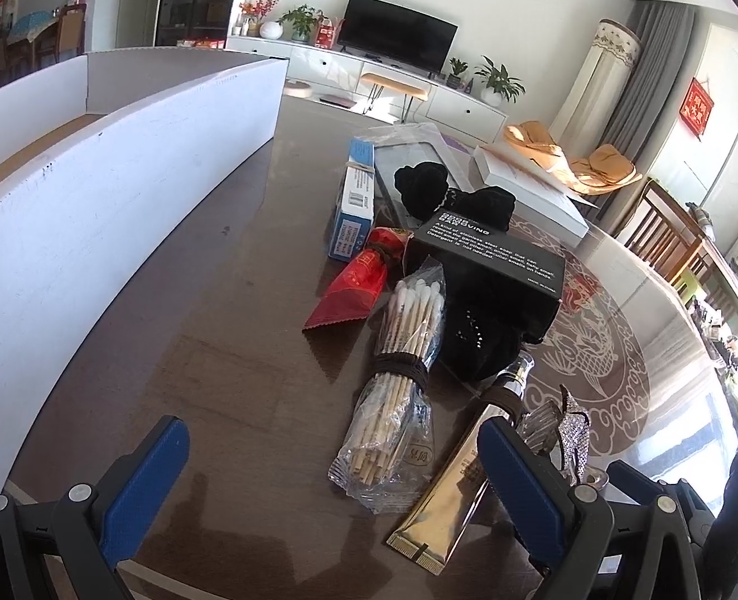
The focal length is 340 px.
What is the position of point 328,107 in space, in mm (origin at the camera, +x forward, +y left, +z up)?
(531, 61, 337)

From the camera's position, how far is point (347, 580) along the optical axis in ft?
0.365

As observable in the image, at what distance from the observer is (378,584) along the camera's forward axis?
113 millimetres

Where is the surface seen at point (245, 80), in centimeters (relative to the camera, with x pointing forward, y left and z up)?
(23.0, 9.6, 18.4)

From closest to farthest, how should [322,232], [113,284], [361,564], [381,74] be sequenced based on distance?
[361,564] → [113,284] → [322,232] → [381,74]

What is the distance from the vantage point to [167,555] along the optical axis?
9.3cm

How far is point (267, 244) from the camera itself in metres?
0.236

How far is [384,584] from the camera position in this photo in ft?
0.374

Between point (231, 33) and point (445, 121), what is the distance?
1.993 m

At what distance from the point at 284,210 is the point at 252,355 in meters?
0.143

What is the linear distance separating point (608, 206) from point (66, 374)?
300.2 centimetres

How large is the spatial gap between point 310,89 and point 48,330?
111.17 inches

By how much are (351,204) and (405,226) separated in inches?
2.71

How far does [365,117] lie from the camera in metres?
0.539

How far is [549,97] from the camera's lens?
7.513 feet

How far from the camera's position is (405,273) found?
0.230 metres

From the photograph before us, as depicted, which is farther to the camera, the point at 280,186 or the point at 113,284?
the point at 280,186

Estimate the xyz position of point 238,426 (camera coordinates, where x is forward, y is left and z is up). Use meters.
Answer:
(0.145, 0.060, -0.059)

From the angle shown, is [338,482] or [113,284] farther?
[113,284]

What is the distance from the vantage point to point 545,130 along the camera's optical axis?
197.2cm

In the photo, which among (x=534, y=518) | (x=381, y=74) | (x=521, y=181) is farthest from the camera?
(x=381, y=74)

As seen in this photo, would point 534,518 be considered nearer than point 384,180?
Yes

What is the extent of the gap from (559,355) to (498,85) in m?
2.893
